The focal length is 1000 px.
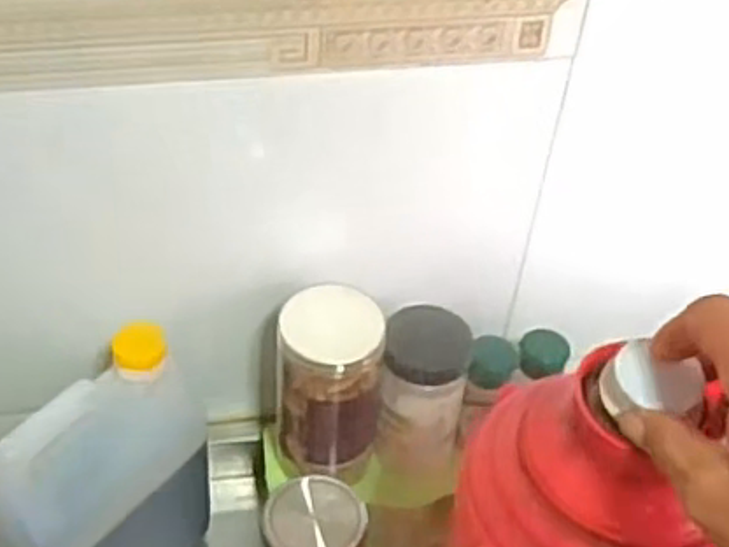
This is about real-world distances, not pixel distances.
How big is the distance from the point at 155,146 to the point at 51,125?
83 millimetres

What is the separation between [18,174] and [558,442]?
19.11 inches

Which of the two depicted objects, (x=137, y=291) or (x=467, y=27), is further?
(x=137, y=291)

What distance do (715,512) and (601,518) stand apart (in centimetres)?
8.9

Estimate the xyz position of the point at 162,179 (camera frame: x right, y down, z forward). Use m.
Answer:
(-0.166, -0.077, 0.803)

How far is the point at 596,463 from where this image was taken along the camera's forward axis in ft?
1.527

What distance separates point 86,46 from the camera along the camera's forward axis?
579 millimetres

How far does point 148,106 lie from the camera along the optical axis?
2.573ft

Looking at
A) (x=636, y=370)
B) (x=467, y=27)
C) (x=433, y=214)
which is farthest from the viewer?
(x=433, y=214)

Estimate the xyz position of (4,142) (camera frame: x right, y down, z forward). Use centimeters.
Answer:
(-28.0, -10.1, 75.3)

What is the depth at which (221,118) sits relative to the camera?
2.609 feet

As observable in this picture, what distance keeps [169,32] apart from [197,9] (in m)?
0.024

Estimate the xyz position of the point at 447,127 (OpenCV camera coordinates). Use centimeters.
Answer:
(6.4, -11.6, 78.9)

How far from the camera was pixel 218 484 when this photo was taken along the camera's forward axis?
2.804 ft

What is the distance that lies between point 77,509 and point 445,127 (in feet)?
1.299

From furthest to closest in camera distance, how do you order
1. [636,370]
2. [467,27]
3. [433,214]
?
[433,214] > [467,27] > [636,370]

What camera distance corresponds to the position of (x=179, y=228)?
81.5 cm

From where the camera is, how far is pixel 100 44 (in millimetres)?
579

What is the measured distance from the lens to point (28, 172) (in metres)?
0.768

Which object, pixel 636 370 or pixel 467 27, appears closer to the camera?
pixel 636 370

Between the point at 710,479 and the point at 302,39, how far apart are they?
339 mm

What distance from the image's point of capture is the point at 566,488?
47.5cm
